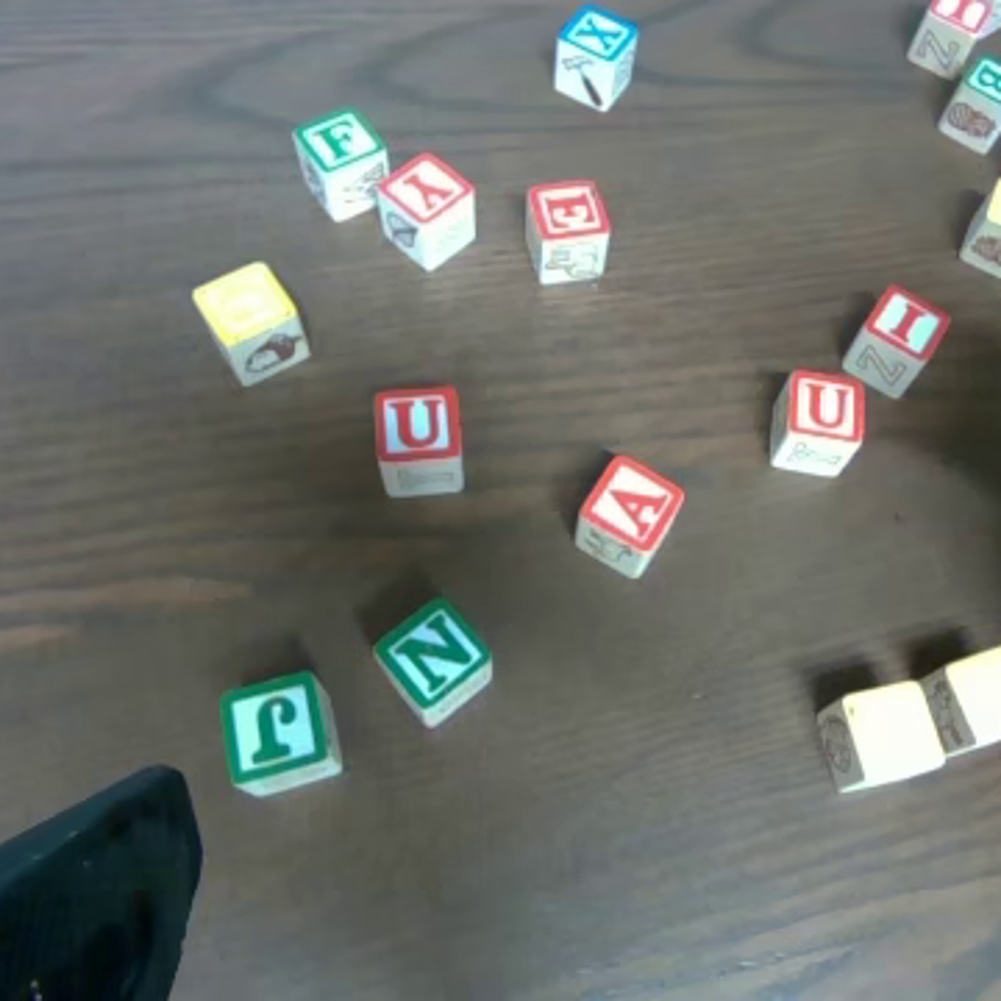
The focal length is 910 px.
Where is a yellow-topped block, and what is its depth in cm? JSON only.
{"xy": [246, 304], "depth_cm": 34.5}
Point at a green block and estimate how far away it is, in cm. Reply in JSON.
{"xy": [432, 652], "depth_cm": 30.1}
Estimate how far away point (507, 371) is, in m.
0.384
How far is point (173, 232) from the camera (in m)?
0.391
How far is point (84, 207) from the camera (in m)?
0.390
